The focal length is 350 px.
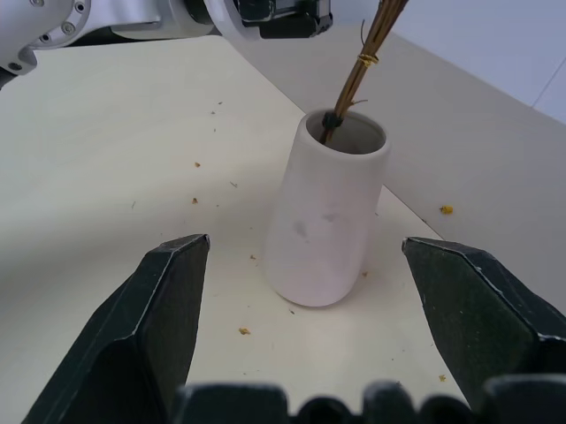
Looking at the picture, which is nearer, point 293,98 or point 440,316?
point 440,316

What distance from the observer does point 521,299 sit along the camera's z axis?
0.06m

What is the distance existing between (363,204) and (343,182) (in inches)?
1.10

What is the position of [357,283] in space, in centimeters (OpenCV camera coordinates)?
(6.8, 6.2, 29.8)

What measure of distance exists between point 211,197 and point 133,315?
11.41 inches

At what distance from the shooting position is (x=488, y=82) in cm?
60.4

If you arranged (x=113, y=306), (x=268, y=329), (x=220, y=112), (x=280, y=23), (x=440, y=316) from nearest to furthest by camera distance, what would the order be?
(x=113, y=306) → (x=440, y=316) → (x=280, y=23) → (x=268, y=329) → (x=220, y=112)

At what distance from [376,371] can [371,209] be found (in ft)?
0.38

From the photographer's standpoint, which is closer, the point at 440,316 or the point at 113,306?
the point at 113,306

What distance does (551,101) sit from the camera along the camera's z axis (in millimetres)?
536

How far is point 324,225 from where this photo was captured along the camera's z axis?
221 millimetres

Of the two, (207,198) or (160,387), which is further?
(207,198)

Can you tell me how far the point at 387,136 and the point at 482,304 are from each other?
15.8cm

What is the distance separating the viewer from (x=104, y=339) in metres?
0.06

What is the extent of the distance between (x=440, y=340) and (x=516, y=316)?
0.083 ft

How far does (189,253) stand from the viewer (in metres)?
0.09

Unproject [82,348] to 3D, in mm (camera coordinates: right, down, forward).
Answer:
(-33, 23, 57)

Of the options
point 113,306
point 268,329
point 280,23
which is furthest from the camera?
point 268,329

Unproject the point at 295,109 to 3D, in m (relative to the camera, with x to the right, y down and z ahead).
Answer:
(0.025, -0.147, 0.500)

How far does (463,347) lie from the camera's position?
0.244ft

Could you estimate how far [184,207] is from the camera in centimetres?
33.2

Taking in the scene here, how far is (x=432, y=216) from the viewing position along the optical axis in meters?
0.37

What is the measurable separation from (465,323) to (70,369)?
2.98 inches
